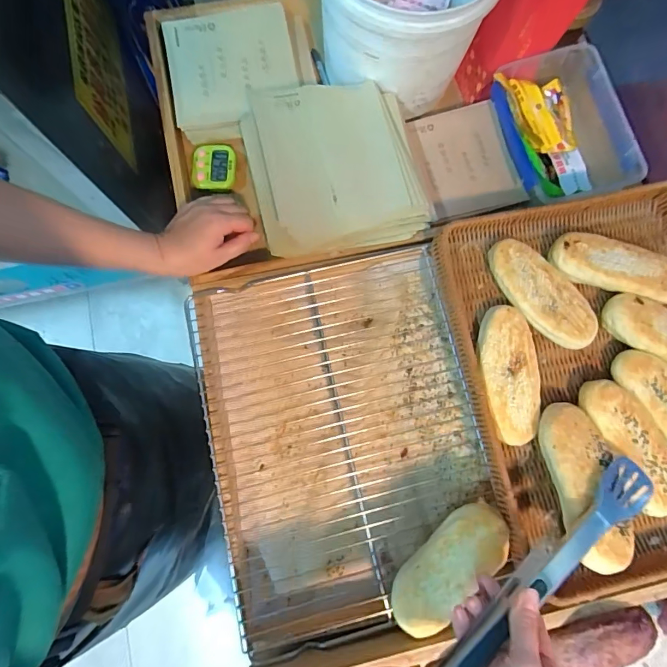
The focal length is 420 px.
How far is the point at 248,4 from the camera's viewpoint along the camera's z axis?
1.918 feet

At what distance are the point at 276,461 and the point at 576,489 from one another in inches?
12.59

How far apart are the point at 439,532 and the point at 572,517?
12.6cm

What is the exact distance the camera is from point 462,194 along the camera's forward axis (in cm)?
57.3

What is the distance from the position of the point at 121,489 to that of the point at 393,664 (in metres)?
0.302

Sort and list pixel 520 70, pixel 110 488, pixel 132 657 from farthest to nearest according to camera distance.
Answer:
pixel 132 657 > pixel 520 70 > pixel 110 488

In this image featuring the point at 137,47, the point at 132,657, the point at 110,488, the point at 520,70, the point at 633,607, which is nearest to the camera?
the point at 110,488

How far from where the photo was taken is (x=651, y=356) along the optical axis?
462 mm

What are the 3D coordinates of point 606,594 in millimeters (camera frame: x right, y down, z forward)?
(264, 252, 412)

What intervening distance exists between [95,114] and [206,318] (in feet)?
1.994

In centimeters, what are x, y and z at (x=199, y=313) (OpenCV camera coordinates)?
(-16.0, -2.4, 50.3)

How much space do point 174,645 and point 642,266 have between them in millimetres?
1532

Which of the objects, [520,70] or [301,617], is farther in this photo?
[520,70]

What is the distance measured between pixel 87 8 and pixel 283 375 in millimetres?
896

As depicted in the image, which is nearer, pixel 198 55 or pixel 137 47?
pixel 198 55

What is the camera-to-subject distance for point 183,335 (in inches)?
53.55

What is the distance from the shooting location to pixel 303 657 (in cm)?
43.1

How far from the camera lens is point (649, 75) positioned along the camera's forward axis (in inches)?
53.51

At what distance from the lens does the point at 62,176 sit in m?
0.685

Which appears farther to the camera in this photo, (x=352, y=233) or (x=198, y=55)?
(x=198, y=55)

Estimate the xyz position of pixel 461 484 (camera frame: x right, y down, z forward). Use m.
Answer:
(0.155, 0.182, 0.515)

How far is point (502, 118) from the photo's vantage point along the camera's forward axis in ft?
1.796

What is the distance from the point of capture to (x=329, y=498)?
1.651ft
